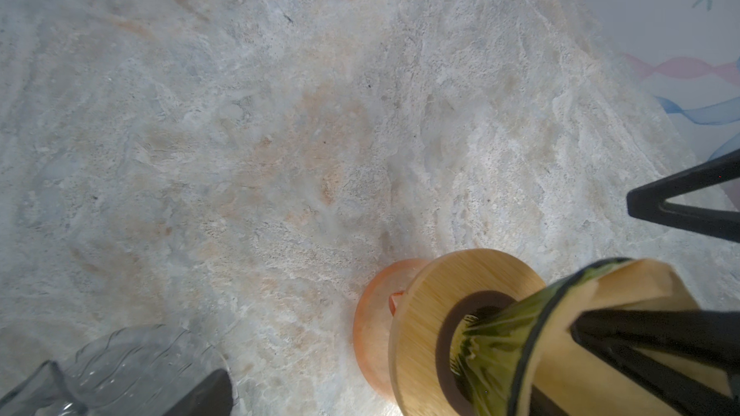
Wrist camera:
### relative position of the spot at (648, 287) wrt fingertips in gripper coords
Use a full sentence.
Along the gripper's own axes, the spot at (648, 287) is offset from the fingertips by 10 cm to the right, 3 cm up and 1 cm forward.

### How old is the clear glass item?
Can't tell from the photo.

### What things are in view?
Black gripper, round wooden piece on an orange-tinted base, tan and green item, clear glass item, mottled surface.

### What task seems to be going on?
Putting something into a container, perhaps making pour-over coffee.

